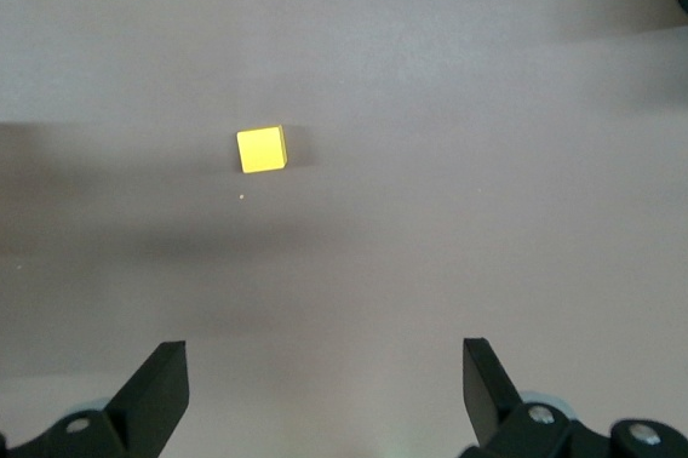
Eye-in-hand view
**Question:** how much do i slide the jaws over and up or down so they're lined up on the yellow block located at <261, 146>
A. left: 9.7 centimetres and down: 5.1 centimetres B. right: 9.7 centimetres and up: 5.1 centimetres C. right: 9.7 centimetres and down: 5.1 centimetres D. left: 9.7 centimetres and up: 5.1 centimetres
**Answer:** D

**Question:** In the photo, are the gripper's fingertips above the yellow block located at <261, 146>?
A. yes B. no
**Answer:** B

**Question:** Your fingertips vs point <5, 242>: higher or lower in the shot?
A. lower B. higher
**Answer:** A

